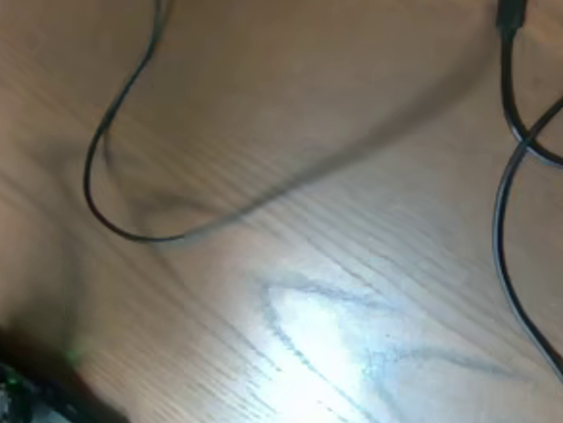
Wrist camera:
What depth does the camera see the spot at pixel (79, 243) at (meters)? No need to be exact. About 0.50 meters
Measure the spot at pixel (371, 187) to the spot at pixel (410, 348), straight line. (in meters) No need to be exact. About 0.11 meters
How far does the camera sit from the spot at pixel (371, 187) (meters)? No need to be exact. About 0.41 meters
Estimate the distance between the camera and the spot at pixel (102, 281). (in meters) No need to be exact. About 0.49 meters
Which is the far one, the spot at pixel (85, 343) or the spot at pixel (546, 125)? The spot at pixel (85, 343)
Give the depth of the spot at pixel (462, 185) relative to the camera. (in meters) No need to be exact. About 0.38 meters
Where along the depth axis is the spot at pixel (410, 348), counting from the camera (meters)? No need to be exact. About 0.40 meters
